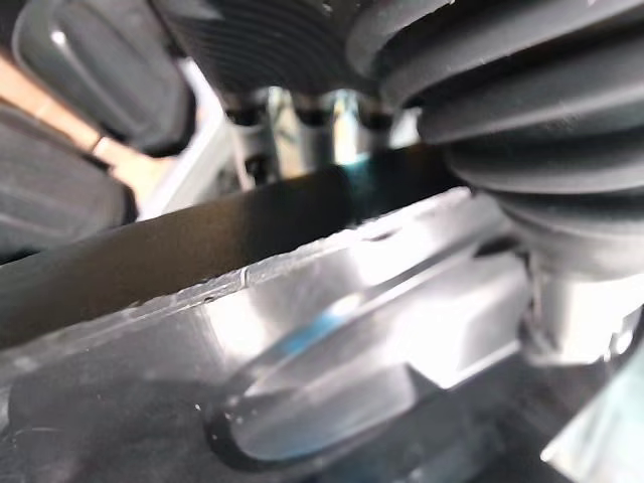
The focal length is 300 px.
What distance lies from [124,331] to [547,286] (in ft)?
0.457

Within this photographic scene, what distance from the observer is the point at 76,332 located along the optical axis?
6.9 cm

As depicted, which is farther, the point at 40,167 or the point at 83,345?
the point at 40,167

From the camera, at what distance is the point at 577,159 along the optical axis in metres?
0.056

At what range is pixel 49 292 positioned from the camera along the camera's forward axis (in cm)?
7.1

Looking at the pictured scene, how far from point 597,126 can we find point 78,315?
0.366 ft

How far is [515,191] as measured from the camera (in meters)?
0.067

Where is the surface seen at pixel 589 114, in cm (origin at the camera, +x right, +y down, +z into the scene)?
(4.4, -2.4, 5.3)

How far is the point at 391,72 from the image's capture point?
74 millimetres

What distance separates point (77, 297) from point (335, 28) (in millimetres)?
93

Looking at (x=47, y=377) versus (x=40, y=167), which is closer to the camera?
(x=47, y=377)

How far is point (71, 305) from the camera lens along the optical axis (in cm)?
7.0

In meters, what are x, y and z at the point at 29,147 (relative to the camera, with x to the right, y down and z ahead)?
(-0.306, -0.105, 0.303)

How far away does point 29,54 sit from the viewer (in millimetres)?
268

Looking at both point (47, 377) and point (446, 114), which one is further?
point (47, 377)

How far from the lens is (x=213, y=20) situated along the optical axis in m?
0.089

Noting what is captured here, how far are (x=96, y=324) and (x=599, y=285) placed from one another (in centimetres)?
14.5

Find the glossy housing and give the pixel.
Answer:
(151, 267)
